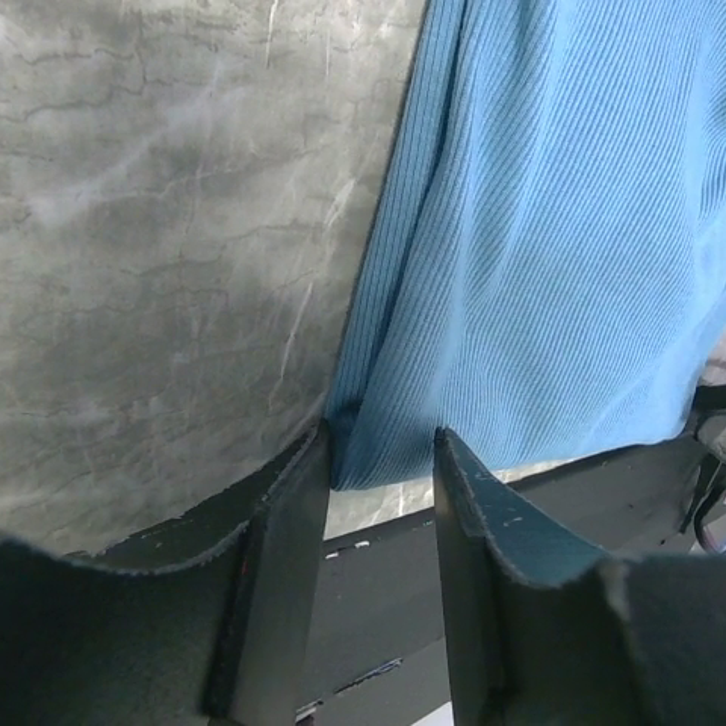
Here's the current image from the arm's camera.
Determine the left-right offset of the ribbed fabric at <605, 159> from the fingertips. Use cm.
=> right 5.9 centimetres
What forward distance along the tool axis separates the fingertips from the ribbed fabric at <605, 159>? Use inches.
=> 2.5 inches
